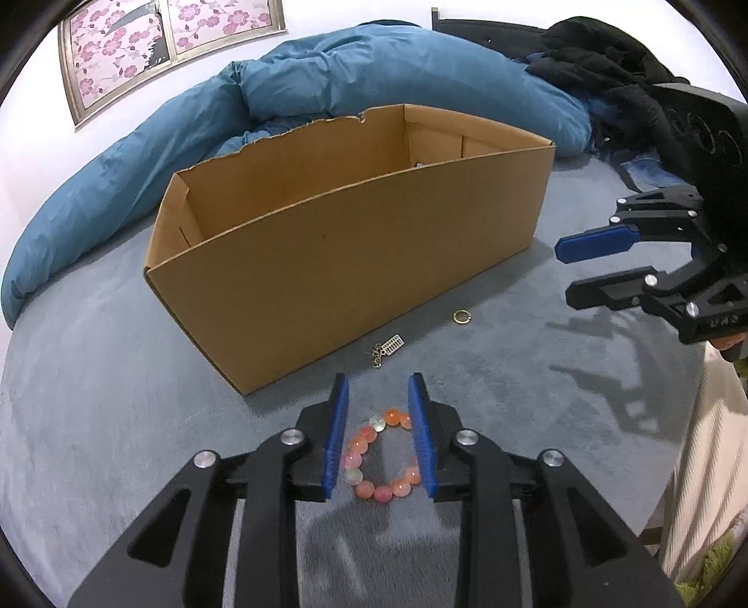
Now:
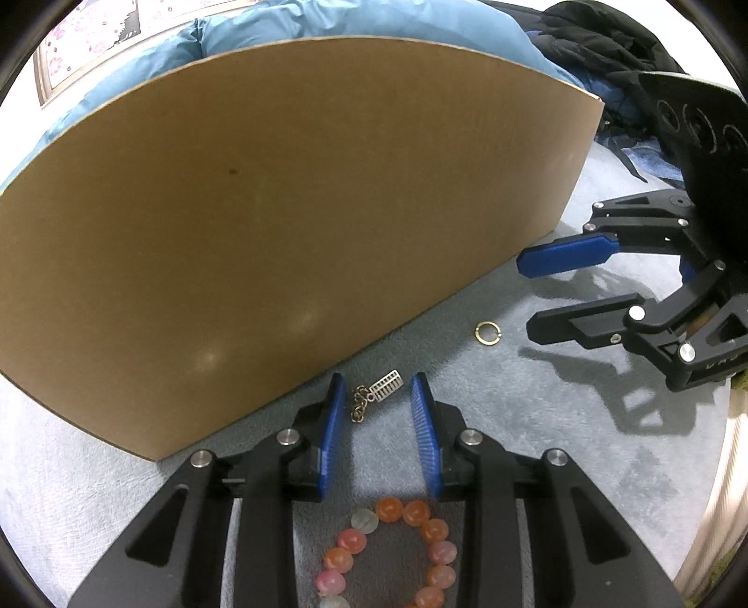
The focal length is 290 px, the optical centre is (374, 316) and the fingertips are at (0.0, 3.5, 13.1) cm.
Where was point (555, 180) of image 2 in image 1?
[522, 210]
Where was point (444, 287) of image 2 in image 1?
[433, 287]
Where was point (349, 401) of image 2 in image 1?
[371, 355]
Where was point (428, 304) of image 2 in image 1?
[423, 299]
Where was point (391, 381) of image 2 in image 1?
[396, 341]
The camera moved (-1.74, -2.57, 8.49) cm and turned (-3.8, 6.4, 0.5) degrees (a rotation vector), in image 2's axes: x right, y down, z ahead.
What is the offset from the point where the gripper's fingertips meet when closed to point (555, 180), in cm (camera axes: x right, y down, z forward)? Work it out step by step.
In image 1: (522, 210)
Lens distortion: too large to triangulate
Depth ≈ 12.2 cm
Right of the camera ≈ 9.9 cm
Down from the camera ≈ -7.4 cm
Offset = (right, down, depth) − fingertips = (9.9, -7.4, 12.2) − (0.0, 3.5, 13.1) = (9.9, -10.9, -0.9) cm
Would closing now pinch that exact spot? no
